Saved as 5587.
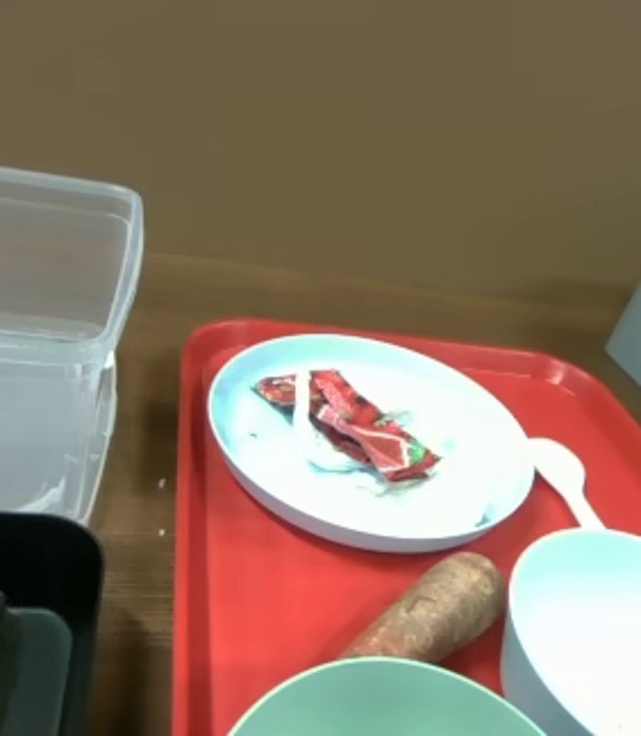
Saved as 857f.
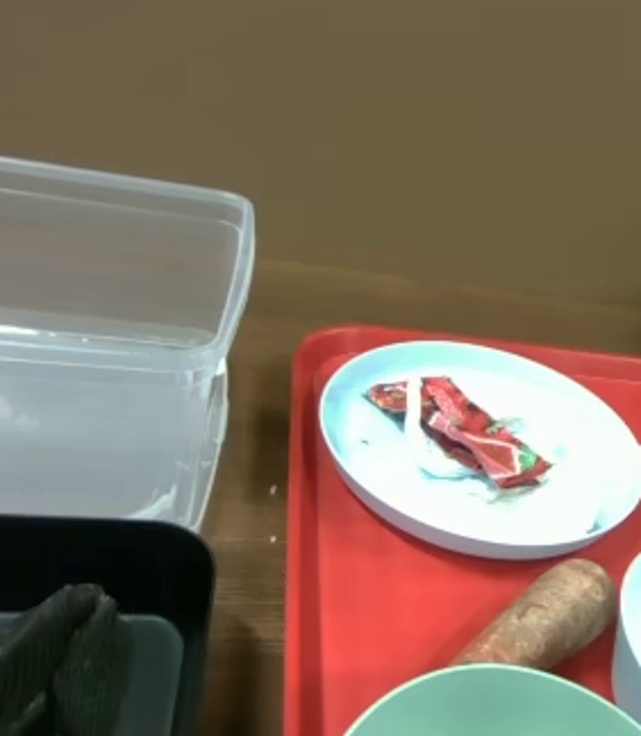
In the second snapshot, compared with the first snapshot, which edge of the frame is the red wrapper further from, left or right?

left

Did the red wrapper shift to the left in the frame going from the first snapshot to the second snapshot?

no

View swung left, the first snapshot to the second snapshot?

yes

